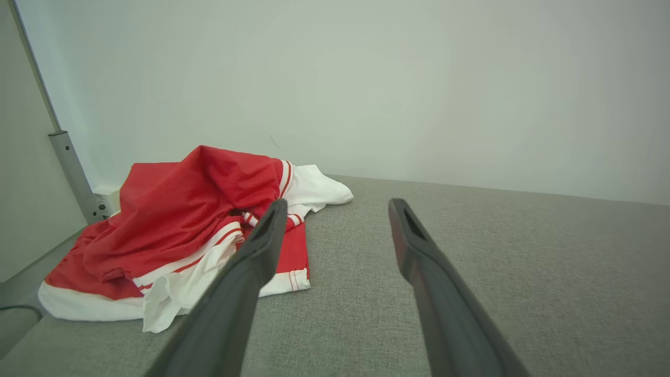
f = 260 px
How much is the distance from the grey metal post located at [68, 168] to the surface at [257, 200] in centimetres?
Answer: 72.9 cm
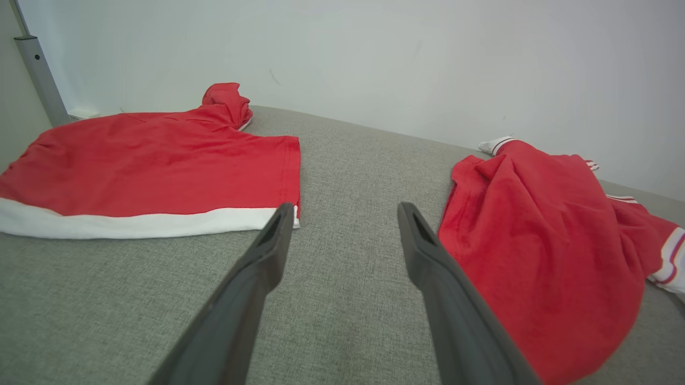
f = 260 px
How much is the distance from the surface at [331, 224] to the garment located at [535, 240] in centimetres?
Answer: 16.7 cm
